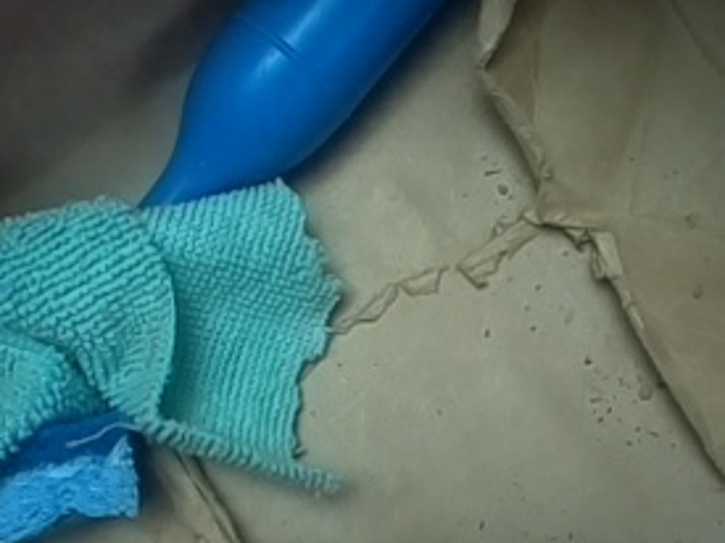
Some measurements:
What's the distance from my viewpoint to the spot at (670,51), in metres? About 0.21 m.
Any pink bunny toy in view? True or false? False.
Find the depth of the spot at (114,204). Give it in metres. About 0.18 m.
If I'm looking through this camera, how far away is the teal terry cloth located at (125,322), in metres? About 0.18 m.
